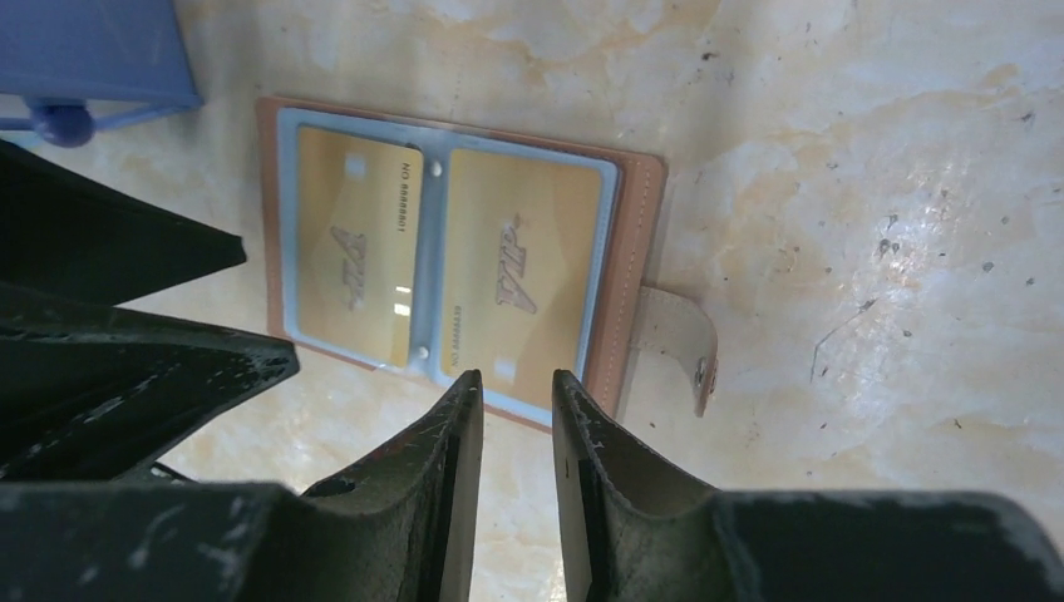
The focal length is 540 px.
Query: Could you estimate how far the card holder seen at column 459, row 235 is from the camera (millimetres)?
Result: Roughly 194 mm.
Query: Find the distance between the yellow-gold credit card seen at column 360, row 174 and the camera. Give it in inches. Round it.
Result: Roughly 8 in.
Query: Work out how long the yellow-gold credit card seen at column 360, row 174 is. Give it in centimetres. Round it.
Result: Roughly 8 cm.
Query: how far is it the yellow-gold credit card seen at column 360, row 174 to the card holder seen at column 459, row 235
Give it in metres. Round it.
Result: Roughly 0.04 m.
